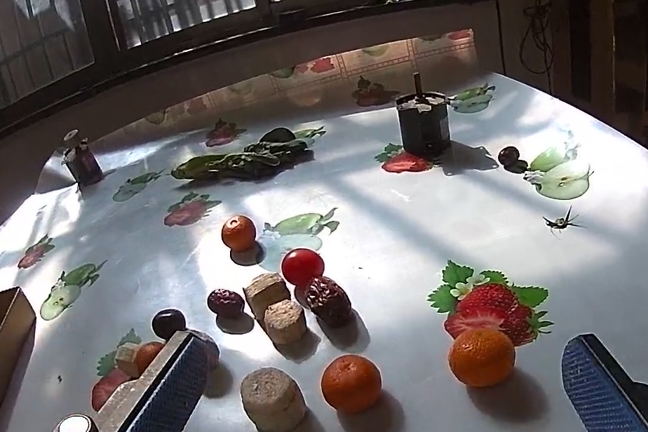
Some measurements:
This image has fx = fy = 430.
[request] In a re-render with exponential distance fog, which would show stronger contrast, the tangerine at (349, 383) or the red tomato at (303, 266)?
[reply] the tangerine
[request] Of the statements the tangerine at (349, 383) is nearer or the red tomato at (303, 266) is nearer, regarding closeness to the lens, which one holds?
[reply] the tangerine is nearer
